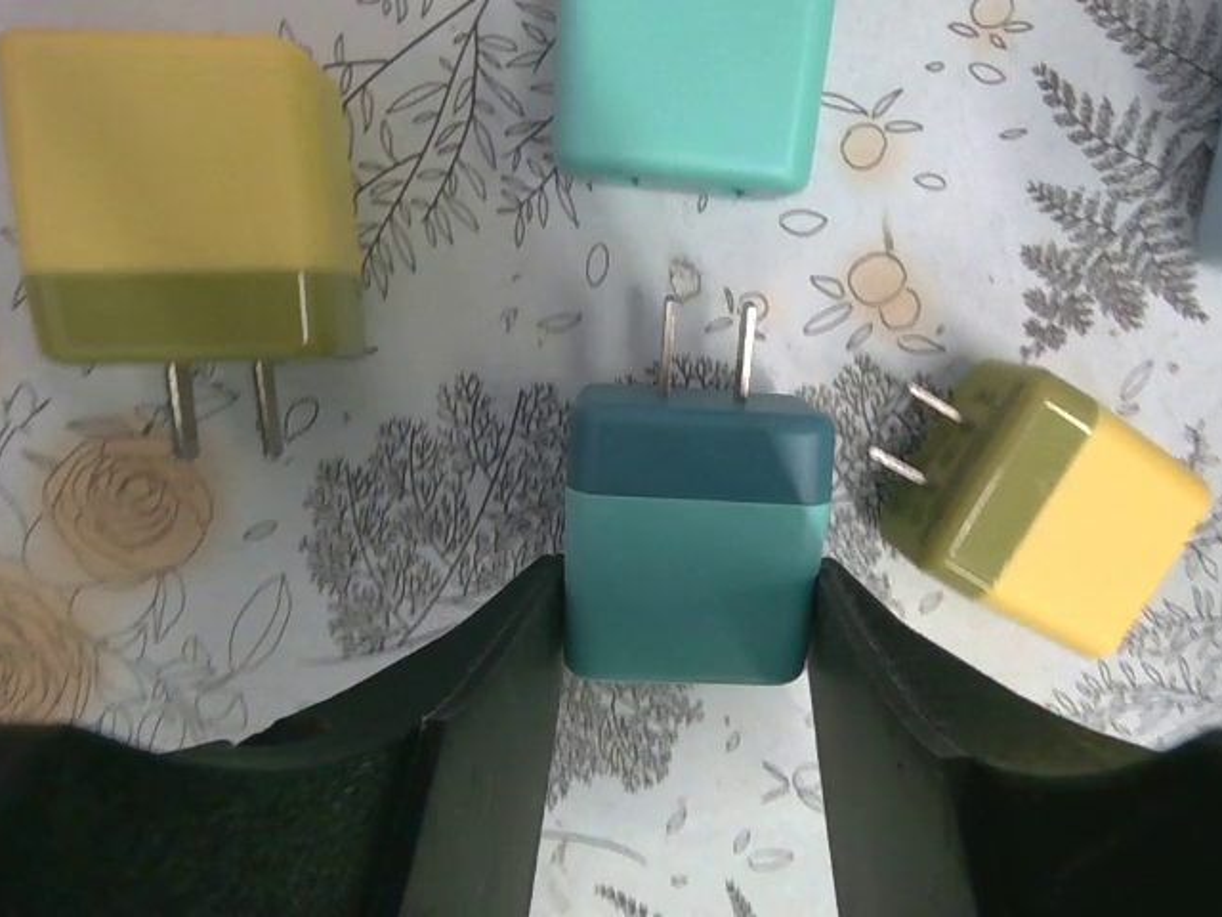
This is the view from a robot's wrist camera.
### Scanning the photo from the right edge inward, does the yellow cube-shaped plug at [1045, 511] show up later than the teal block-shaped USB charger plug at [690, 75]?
no

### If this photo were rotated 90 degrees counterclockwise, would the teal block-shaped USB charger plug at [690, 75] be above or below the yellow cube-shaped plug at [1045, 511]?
below

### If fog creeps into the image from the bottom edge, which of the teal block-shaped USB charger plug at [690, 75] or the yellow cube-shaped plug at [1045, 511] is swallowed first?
the yellow cube-shaped plug

